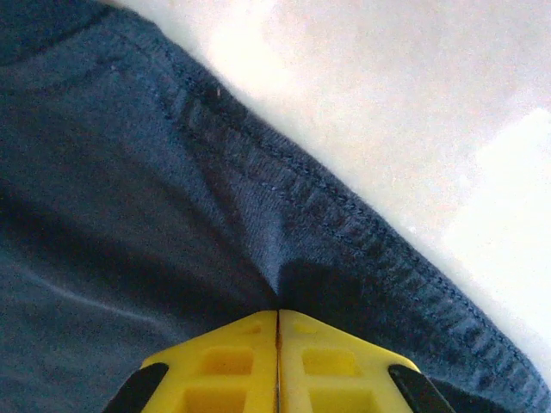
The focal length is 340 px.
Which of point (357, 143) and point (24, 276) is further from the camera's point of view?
point (24, 276)

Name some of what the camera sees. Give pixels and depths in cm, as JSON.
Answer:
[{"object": "cloth", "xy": [172, 197], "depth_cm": 8.2}, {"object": "stitched hem", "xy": [344, 206], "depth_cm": 7.4}]

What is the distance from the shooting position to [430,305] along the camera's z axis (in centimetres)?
8.0

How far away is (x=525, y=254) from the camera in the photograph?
2.92 inches

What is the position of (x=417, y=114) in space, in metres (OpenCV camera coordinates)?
(0.028, -0.018, 0.065)

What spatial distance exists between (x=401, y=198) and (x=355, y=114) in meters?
0.02

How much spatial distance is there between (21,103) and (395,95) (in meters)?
0.08

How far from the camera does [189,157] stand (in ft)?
0.25

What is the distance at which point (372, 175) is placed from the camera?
2.86 inches

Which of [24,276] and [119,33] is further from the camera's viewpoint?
[24,276]

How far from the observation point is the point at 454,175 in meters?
0.07

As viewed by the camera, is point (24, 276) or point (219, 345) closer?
point (219, 345)

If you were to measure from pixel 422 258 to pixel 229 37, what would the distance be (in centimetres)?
6.3

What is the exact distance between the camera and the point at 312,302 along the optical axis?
86 millimetres

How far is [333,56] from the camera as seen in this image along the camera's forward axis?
63 mm

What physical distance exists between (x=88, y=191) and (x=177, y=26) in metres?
0.05

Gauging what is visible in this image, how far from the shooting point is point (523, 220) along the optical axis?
7.1 centimetres

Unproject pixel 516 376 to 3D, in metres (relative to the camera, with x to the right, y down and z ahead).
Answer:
(0.061, 0.043, 0.084)
